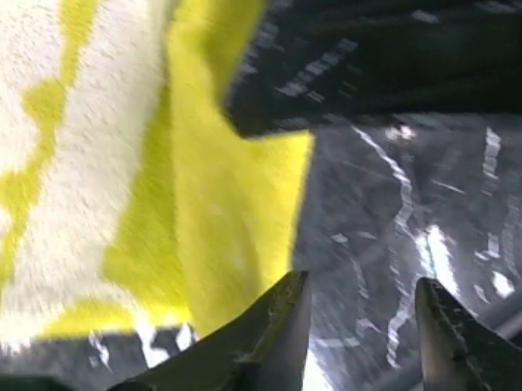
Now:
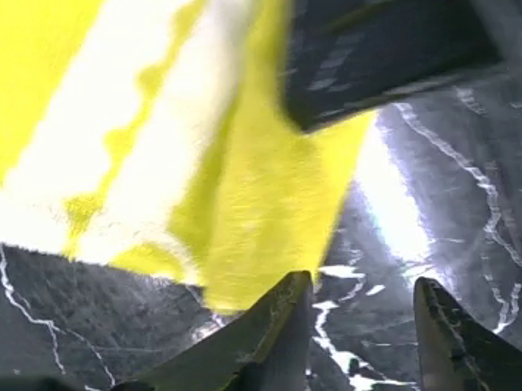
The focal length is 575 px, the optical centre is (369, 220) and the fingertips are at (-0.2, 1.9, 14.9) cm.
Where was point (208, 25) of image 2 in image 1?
[114, 16]
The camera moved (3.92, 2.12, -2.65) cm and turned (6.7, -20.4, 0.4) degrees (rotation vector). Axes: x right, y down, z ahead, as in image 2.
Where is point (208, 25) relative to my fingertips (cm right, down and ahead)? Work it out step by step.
Same point in image 1: (114, 16)
Lens distortion: small
With the camera's turn undone = (114, 16) rotated by (-6.7, 20.4, -0.4) degrees = (337, 104)
Disparity in x = 337 - 208 = 129 px
Pixels from centre = 337 - 369 = -32 px
Depth = (focal length × move right - pixels from centre × move ahead) / disparity = (575 × 3.92 - (-32) × (-2.65)) / 129 = (2254 - 84.8) / 129 = 2169.2 / 129 = 16.8 cm
Right of the camera = (x - centre x) × depth / focal length = (208 - 369) × 16.8 / 575 = -4.7 cm
Down from the camera = (y - centre y) × depth / focal length = (25 - 220) × 16.8 / 575 = -5.7 cm
Offset = (right, down, depth) - fingertips = (-4.7, -5.7, 16.8) - (-0.2, 1.9, 14.9) = (-4.5, -7.6, 1.9) cm
Between the fingers? no
